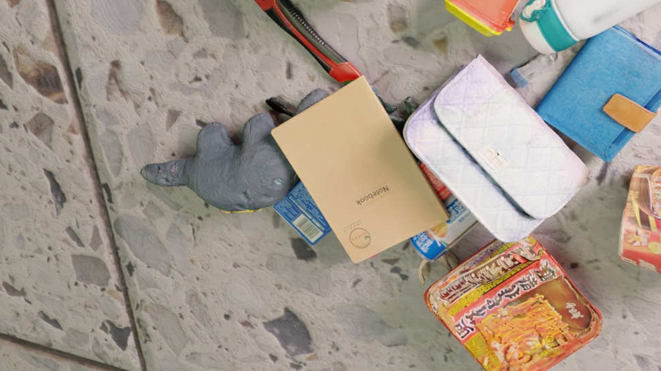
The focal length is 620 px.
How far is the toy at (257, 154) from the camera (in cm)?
87.9
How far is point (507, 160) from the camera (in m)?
0.669
